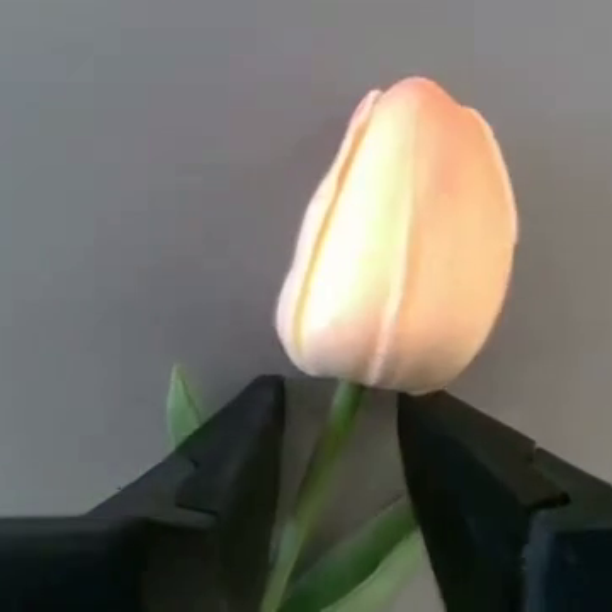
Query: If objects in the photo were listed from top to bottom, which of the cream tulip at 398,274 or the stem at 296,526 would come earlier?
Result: The cream tulip.
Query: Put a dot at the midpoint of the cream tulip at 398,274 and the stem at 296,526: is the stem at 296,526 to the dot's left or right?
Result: Left.
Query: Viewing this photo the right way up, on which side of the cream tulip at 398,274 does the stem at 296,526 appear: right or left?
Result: Left.
